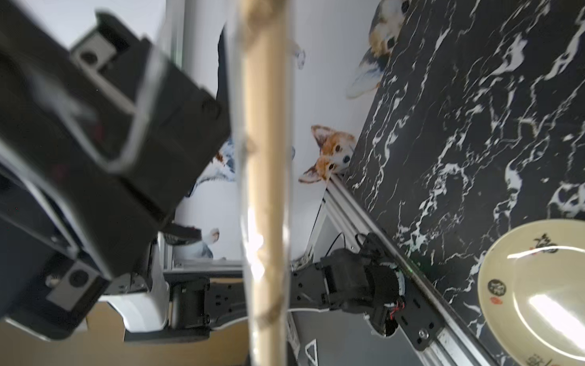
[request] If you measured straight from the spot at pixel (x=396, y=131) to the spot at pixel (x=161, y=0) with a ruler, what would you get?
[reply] Between the spot at pixel (x=396, y=131) and the spot at pixel (x=161, y=0), the distance is 45.5 centimeters.
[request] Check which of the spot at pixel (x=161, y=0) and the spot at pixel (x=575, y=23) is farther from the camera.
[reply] Given the spot at pixel (x=161, y=0) and the spot at pixel (x=575, y=23), the farther one from the lens is the spot at pixel (x=161, y=0).
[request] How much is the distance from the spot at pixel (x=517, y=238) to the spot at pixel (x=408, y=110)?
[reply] The straight-line distance between the spot at pixel (x=517, y=238) and the spot at pixel (x=408, y=110) is 26.1 centimeters.
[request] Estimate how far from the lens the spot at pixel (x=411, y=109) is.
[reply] The z-distance from the camera to the spot at pixel (x=411, y=109) is 49.0 centimeters.
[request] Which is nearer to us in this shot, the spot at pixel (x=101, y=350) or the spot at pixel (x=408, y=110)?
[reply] Comparing the spot at pixel (x=101, y=350) and the spot at pixel (x=408, y=110), the smaller distance from the camera belongs to the spot at pixel (x=408, y=110).
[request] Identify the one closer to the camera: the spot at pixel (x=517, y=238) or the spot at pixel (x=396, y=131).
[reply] Weighing the spot at pixel (x=517, y=238) against the spot at pixel (x=396, y=131) for camera distance, the nearer is the spot at pixel (x=517, y=238).
